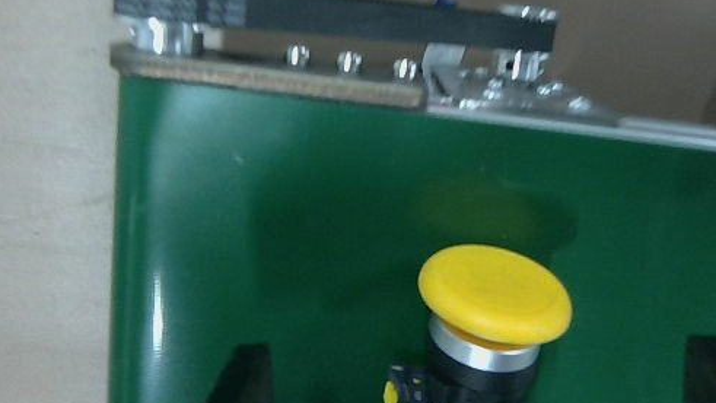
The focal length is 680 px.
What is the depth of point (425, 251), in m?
0.18
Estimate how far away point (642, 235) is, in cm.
18.8
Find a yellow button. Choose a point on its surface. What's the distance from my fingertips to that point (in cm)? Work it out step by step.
Where the fingertips would meet: pixel (472, 355), depth ≈ 16.0 cm
Yellow button: pixel (495, 295), depth ≈ 16.9 cm
Ahead = object depth - fingertip depth = 16.9 - 16.0 = 0.9 cm
Right of the fingertips ≈ 0.6 cm
Down from the fingertips ≈ -1.2 cm
Distance = sqrt(ahead^2 + right^2 + down^2) = sqrt(0.9^2 + 0.6^2 + (-1.2)^2) = 1.6 cm
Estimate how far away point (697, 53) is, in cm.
25.3
